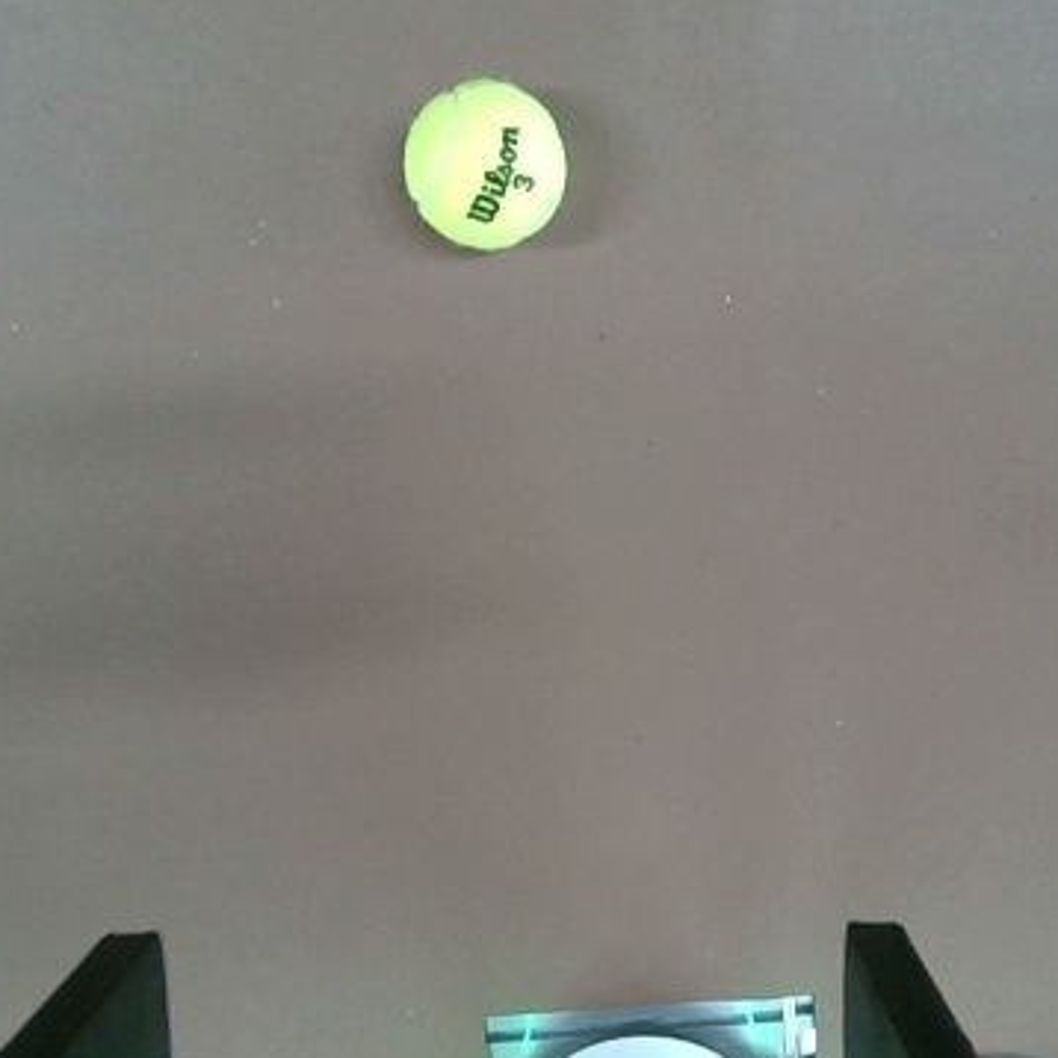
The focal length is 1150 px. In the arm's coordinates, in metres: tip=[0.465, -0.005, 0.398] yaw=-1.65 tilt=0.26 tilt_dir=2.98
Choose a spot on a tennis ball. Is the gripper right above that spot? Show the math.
Tennis ball: at (480, 140)
Spot straight below the gripper: (580, 359)
Gap right in the picture ≈ -0.036 m
Gap up in the picture ≈ 0.102 m
Picture right, in the arm's axes = (cos(yaw), sin(yaw)) = (cos(-1.65), sin(-1.65)) = (-0.079, -0.997)
Picture up, in the arm's axes = (-sin(yaw), cos(yaw)) = (0.997, -0.079)
Move = gap right × picture right + gap up × picture up = -0.036 × (-0.079, -0.997) + 0.102 × (0.997, -0.079) = (0.105, 0.028) m
Target = tip + move = (0.465, -0.005) + (0.105, 0.028) = (0.570, 0.023) m
Length of the move = √(0.105² + 0.028²) = 0.109 m
Lined up (within 0.02 m)? 0.109 ≥ 0.02, so no
